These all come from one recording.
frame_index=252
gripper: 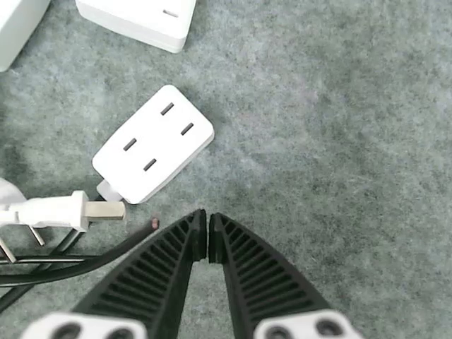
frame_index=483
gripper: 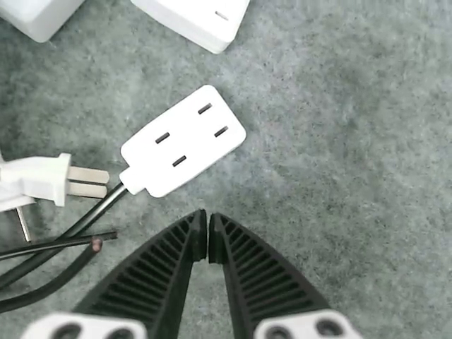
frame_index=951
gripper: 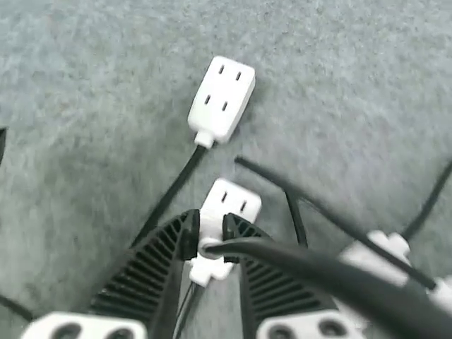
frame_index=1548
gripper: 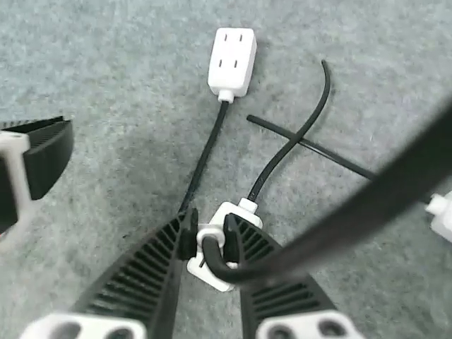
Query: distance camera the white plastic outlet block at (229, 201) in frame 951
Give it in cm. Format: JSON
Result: {"result_cm": 20.1}
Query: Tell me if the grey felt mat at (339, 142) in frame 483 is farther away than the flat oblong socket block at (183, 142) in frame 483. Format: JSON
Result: {"result": true}
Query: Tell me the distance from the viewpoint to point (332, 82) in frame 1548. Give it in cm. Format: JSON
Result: {"result_cm": 23.8}
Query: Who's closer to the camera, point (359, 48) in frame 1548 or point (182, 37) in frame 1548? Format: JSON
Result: {"result": "point (359, 48) in frame 1548"}
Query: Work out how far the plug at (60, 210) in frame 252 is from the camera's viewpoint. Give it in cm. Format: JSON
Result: {"result_cm": 13.3}
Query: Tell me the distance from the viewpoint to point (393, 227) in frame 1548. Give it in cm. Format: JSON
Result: {"result_cm": 20.1}
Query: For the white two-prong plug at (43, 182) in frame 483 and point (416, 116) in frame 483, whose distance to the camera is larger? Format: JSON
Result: {"result": "point (416, 116) in frame 483"}
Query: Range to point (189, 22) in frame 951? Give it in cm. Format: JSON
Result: {"result_cm": 25.0}
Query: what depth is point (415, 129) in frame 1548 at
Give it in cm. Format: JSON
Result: {"result_cm": 21.6}
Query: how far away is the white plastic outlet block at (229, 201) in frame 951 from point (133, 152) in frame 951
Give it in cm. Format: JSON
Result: {"result_cm": 7.7}
